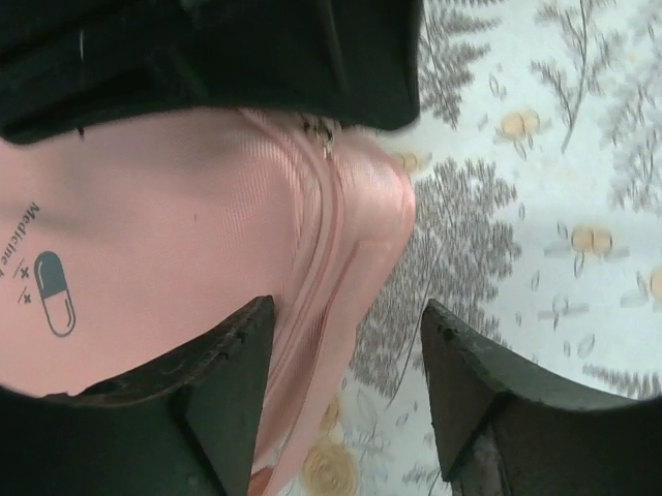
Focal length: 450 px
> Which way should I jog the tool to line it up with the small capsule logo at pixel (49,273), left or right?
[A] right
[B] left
[B]
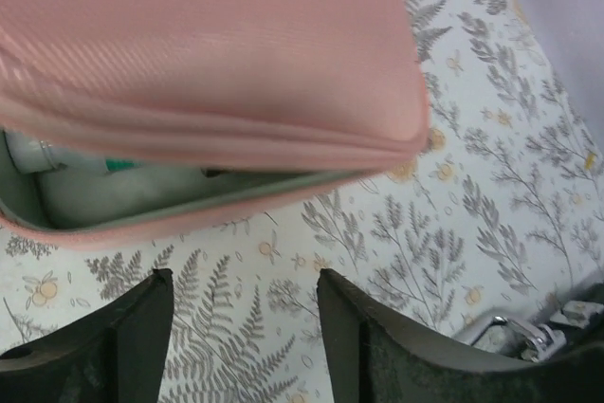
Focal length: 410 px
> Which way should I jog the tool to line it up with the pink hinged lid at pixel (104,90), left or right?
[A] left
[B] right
[A]
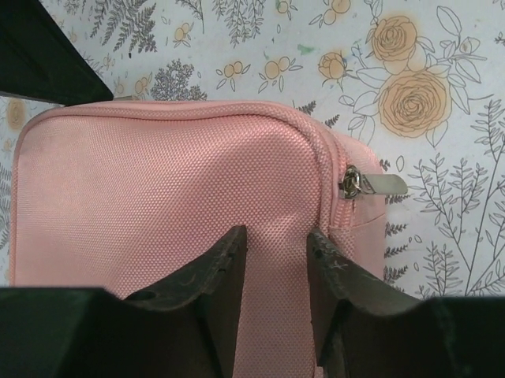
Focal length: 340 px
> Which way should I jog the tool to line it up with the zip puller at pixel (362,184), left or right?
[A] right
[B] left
[A]
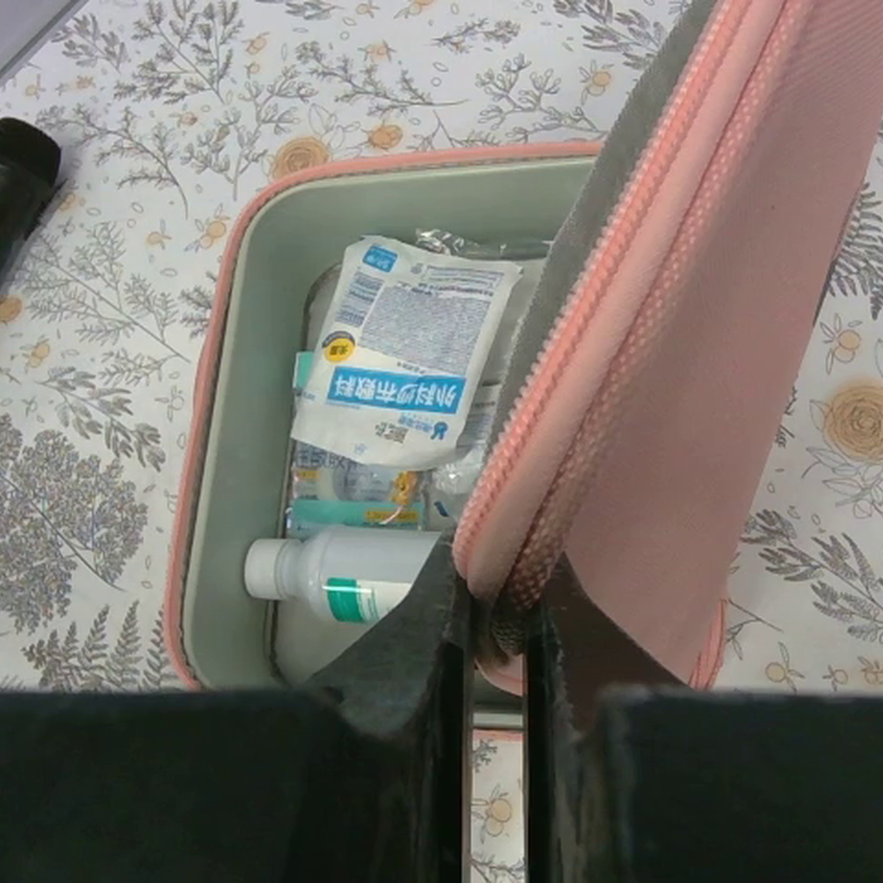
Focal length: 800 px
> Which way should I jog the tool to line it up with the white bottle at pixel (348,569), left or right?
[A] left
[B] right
[A]
